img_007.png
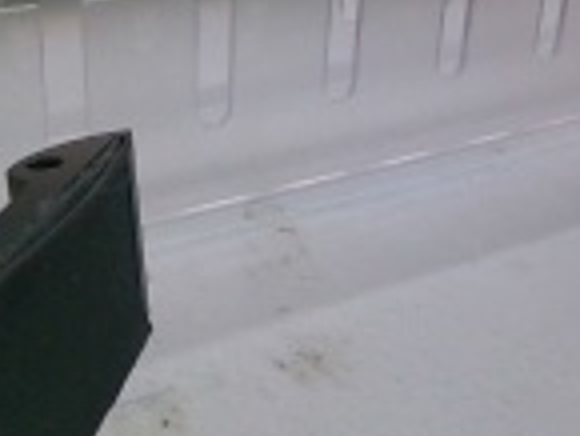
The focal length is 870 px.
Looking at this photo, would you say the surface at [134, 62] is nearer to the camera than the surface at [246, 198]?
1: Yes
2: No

1

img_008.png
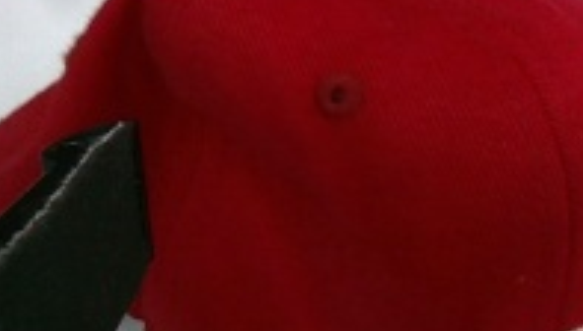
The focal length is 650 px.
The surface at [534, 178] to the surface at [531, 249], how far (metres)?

0.014 m

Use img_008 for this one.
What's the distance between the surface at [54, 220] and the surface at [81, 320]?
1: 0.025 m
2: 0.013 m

2

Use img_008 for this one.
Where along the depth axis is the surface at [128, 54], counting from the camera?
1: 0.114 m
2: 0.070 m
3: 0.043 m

1

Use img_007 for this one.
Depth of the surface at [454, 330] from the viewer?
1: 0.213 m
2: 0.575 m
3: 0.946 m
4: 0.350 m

1

